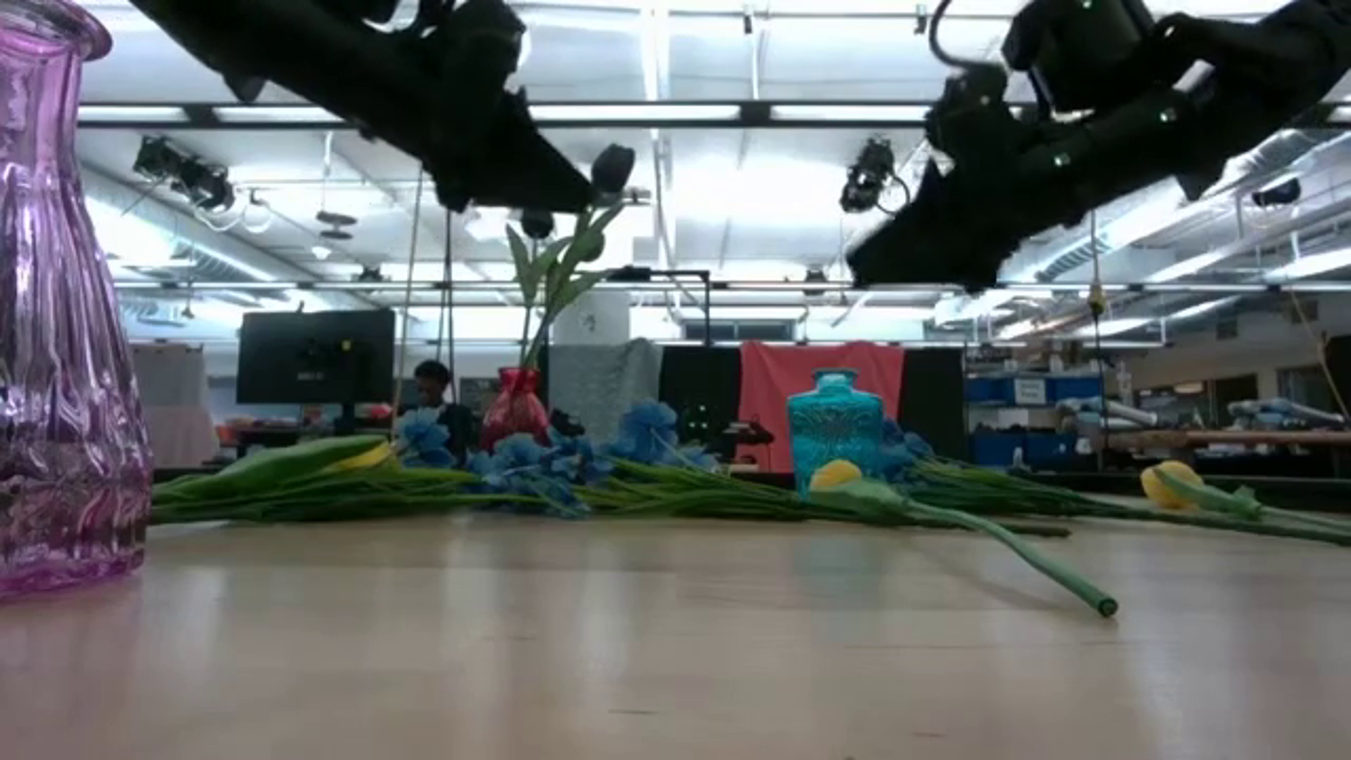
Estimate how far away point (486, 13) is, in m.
0.415
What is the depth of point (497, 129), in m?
0.394
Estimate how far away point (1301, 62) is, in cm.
37.0
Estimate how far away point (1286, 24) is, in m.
0.384
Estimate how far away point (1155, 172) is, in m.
0.407
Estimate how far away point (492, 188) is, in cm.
46.4
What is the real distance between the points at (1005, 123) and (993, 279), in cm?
11.0
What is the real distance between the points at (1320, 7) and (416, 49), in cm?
51.3
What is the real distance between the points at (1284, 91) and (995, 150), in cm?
17.3
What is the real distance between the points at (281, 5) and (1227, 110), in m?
0.537
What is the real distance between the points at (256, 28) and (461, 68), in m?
0.130
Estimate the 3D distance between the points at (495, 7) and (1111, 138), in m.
0.373
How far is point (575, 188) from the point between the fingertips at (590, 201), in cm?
2.7
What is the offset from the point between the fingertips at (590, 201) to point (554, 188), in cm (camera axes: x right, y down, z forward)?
-1.8, 0.1, -3.4
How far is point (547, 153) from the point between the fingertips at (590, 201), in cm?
4.9
